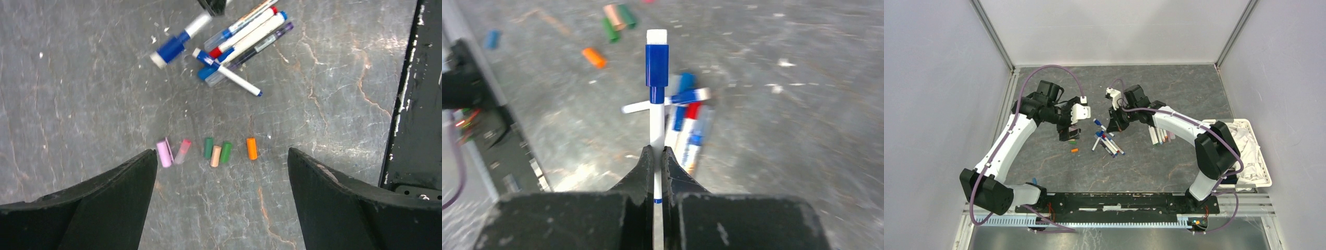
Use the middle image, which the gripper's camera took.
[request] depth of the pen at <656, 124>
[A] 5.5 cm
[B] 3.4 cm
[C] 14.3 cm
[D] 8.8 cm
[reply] C
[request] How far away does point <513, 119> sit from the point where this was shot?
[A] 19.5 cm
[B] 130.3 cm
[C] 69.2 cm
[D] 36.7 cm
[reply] D
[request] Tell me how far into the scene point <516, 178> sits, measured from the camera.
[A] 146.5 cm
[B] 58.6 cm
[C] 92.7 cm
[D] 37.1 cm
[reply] D
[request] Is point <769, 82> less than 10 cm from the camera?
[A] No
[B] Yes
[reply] A
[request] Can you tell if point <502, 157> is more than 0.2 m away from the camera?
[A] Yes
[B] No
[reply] A
